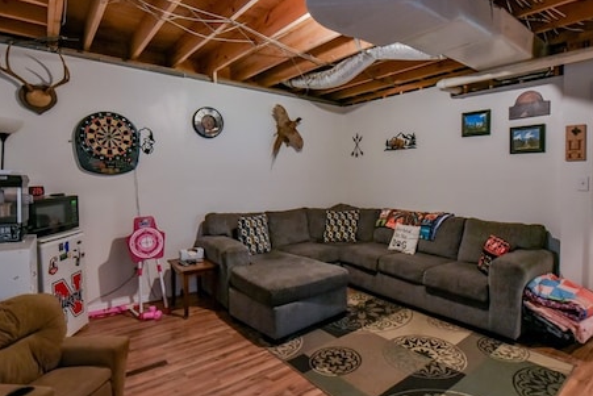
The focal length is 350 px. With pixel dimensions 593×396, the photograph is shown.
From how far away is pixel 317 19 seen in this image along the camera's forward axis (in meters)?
2.03

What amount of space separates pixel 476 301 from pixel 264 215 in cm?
251

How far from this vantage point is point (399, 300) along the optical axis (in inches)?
138

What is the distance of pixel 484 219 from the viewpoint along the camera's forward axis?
12.1 feet

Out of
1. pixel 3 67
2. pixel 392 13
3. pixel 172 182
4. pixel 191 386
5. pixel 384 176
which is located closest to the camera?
pixel 392 13

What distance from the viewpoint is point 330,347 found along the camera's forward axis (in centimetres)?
278

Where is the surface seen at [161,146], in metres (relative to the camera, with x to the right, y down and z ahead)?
(-1.41, -0.55, 3.91)

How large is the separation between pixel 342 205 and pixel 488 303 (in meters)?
2.65

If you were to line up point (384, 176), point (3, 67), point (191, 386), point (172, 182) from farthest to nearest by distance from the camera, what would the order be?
point (384, 176) > point (172, 182) > point (3, 67) > point (191, 386)

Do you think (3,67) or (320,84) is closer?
(3,67)

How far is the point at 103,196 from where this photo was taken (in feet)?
12.0

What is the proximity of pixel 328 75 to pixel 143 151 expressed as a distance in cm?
212

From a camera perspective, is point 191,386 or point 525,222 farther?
point 525,222

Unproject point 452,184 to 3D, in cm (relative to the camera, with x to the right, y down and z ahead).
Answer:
(185, -16, 399)

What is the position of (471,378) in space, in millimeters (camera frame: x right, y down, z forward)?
(1165, 1188, 2269)

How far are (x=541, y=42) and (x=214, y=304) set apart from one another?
3.92 meters

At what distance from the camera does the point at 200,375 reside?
2.51 meters

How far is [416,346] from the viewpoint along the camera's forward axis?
2.72 metres

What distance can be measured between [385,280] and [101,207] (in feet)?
9.57

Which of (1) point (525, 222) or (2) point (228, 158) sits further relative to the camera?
(2) point (228, 158)

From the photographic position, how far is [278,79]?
433 cm

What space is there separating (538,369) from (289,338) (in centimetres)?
183

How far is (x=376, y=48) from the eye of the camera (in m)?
3.08
